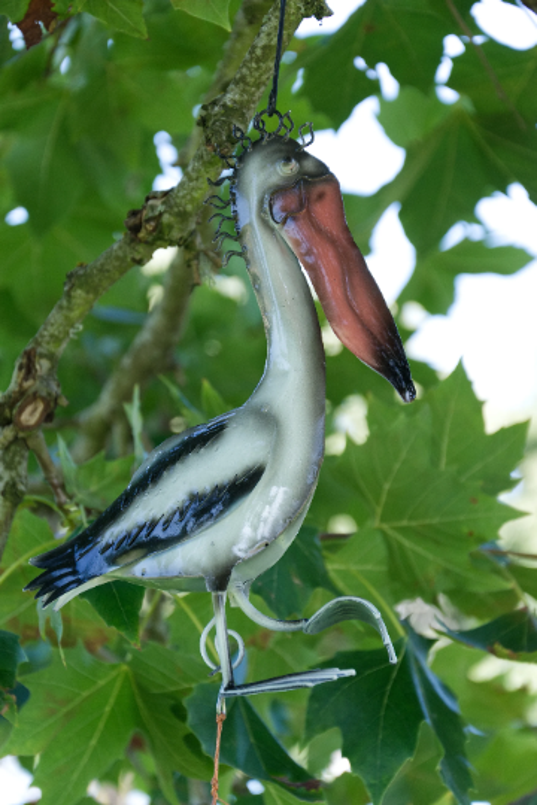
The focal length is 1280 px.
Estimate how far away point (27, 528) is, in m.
0.834
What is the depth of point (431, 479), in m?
0.891
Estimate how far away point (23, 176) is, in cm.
112.9
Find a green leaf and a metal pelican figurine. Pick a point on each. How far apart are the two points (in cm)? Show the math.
Green leaf: at (413, 504), depth ≈ 90.0 cm
Metal pelican figurine: at (255, 442), depth ≈ 59.0 cm
Gap in the image plane ≈ 12.1 cm
Depth gap = 90.0 − 59.0 = 31.0 cm
Straight-line distance = √(gap in the image plane² + depth gap²) = √(12.1² + 31.0²) = 33.3 cm
